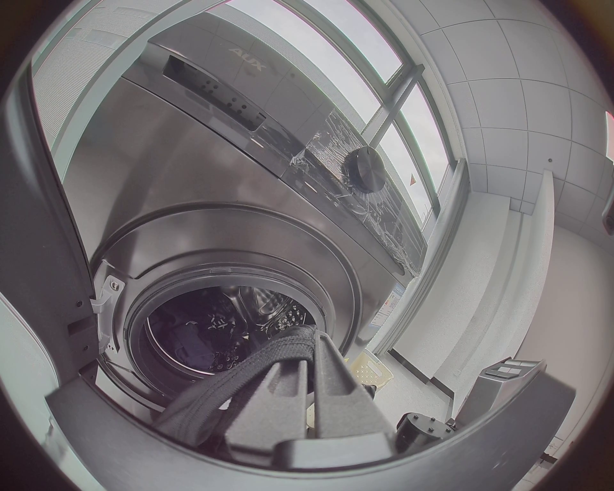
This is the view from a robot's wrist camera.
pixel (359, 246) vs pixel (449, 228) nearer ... pixel (359, 246)
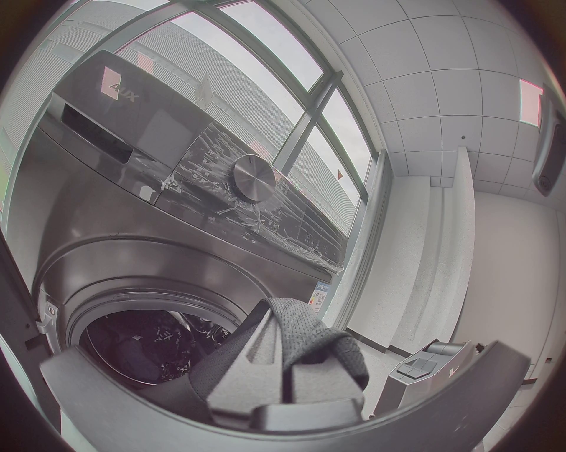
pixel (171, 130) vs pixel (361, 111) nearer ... pixel (171, 130)
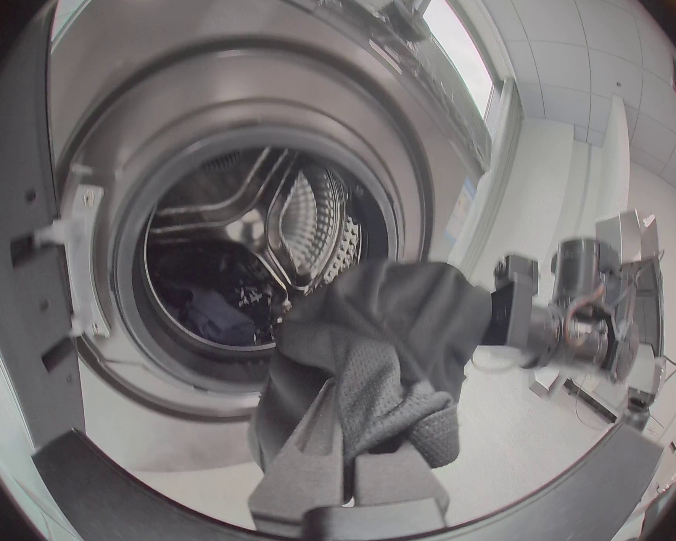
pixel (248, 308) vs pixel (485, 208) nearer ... pixel (248, 308)
